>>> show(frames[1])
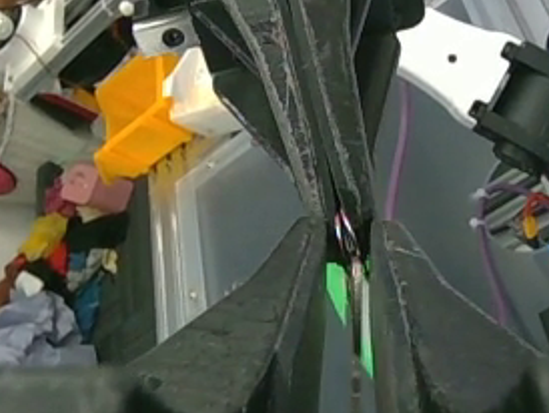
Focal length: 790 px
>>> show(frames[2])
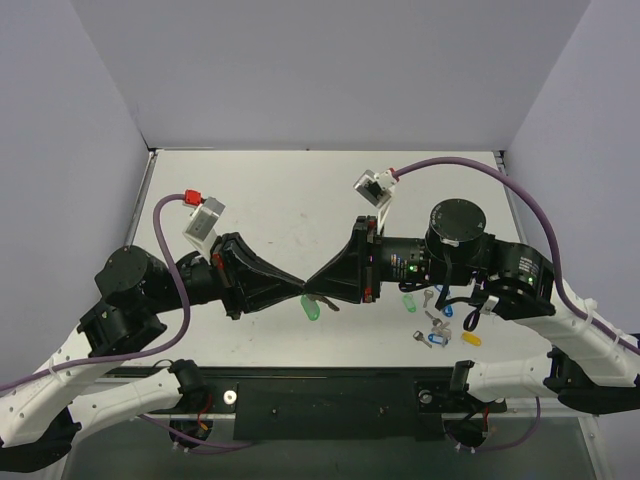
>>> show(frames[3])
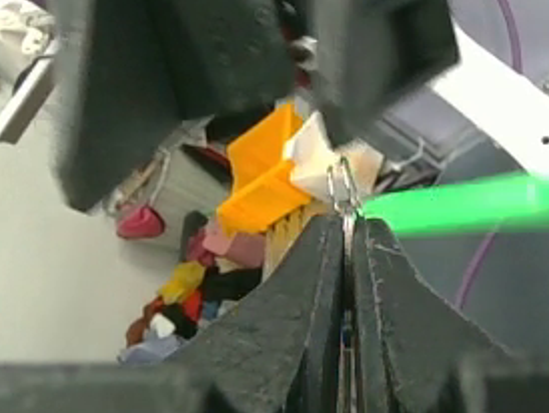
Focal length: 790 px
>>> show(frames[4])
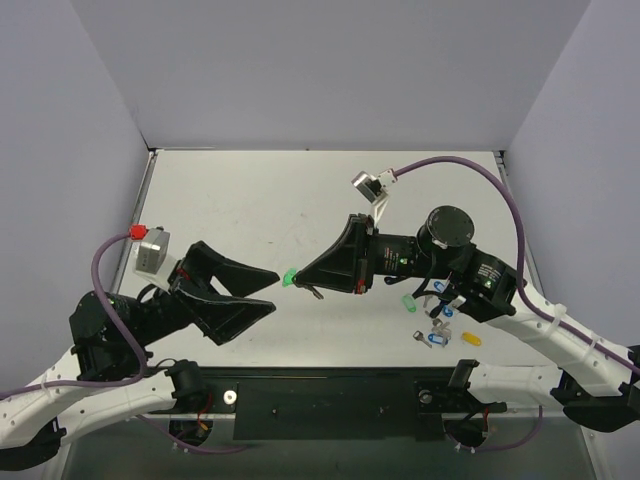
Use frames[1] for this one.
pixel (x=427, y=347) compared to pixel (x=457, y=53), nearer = pixel (x=427, y=347)
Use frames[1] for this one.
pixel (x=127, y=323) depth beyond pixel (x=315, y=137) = 2231 millimetres
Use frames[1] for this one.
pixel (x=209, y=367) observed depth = 80 millimetres
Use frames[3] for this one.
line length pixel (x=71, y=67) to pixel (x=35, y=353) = 2327 millimetres
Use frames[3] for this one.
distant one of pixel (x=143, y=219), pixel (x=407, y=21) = pixel (x=143, y=219)
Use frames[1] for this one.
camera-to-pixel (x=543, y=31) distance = 696 millimetres
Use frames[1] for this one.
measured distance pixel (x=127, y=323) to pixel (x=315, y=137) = 2298 millimetres
